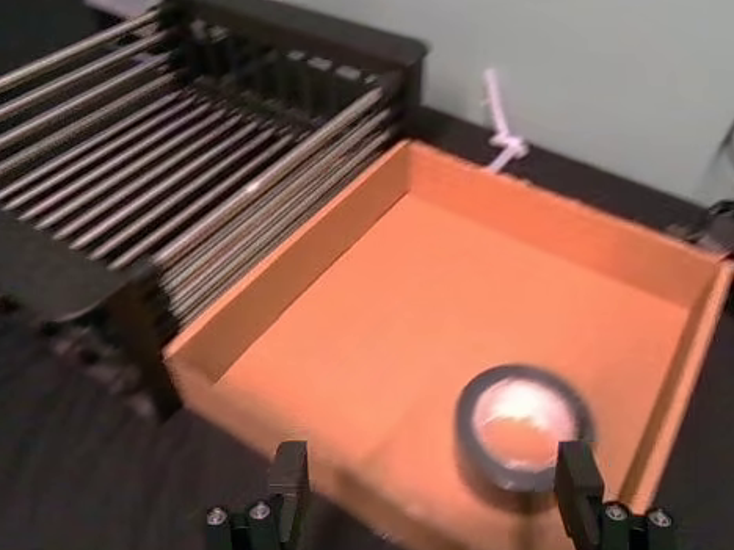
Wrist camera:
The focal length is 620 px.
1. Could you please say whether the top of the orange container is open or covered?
It is open.
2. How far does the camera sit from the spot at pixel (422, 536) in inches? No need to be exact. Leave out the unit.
9
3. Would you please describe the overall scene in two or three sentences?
A shallow orange box sits on a dark surface, with a dark ring-shaped roll inside it. To its left is a dark rack with metallic rods, and a pale knotted strip lies behind the box near a light wall. Two dark gripper fingers are visible at the bottom of the view.
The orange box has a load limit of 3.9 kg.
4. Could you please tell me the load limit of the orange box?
3.9 kg
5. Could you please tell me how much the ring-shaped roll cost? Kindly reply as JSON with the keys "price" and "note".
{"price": null, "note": "The price cannot be told from the photo."}
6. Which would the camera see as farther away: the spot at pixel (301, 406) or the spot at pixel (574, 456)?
spot at pixel (301, 406)
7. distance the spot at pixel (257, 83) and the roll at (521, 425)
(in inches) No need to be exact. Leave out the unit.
12
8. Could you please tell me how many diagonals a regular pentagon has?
A regular pentagon has five diagonals.
